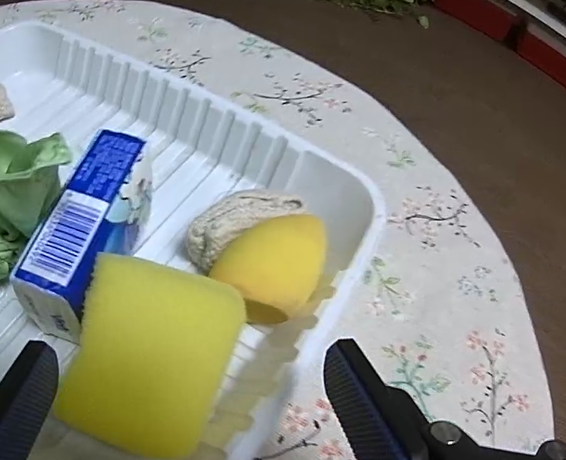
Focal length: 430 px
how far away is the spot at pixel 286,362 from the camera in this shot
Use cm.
15.1 cm
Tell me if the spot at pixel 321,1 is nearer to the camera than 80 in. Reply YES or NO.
YES
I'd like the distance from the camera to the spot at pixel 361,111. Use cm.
28.3 cm
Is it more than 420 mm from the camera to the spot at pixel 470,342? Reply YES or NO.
NO
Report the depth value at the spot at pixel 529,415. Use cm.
18.8 cm
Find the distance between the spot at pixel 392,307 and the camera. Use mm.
207 mm
